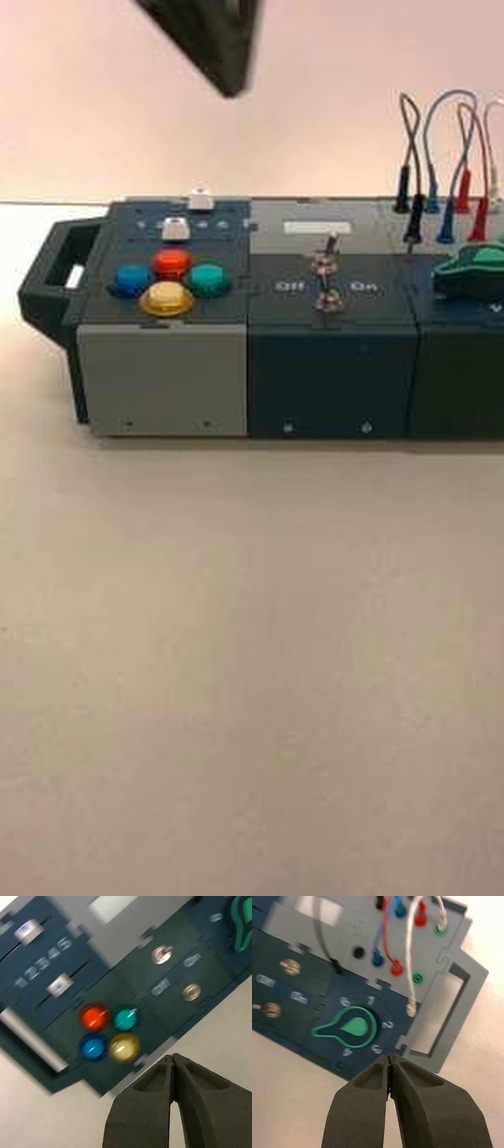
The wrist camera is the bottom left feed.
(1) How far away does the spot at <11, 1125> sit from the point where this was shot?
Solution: roughly 12.2 inches
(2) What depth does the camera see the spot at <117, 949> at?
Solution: roughly 9.9 inches
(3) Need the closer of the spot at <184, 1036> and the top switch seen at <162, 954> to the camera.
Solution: the top switch seen at <162, 954>
